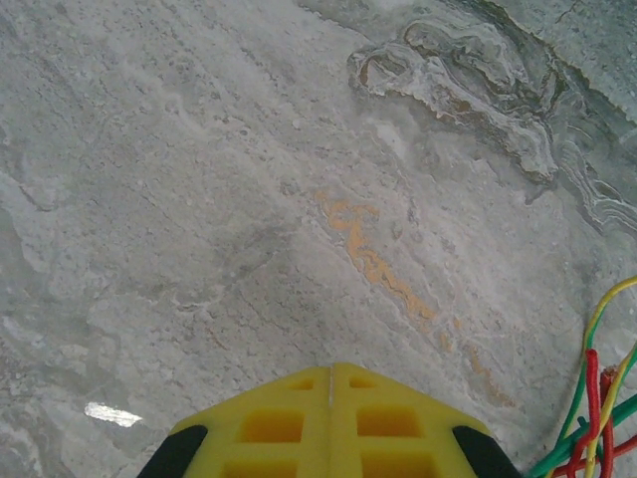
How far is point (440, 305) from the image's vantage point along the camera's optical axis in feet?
0.539

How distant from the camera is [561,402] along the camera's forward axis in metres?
0.173

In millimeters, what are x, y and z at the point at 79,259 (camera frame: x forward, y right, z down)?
(141, -89, 7)

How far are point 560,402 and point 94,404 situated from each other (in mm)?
193

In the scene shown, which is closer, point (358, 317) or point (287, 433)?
point (287, 433)

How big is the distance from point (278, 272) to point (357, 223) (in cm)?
3.8

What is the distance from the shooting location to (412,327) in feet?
0.531

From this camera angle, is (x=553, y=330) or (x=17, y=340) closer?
(x=17, y=340)

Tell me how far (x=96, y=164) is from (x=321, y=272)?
0.094 metres

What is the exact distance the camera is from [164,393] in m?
0.145

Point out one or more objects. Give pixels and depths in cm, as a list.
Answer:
- marble table (199, 199): 14.9 cm

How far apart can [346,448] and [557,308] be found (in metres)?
0.155

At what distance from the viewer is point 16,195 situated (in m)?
0.138

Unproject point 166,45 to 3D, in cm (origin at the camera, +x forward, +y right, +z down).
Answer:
(14.8, -6.0, -7.4)

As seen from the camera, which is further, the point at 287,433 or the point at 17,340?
the point at 17,340

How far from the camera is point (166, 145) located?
0.147 meters

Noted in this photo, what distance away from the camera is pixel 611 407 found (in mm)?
164

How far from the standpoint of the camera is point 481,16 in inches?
6.75
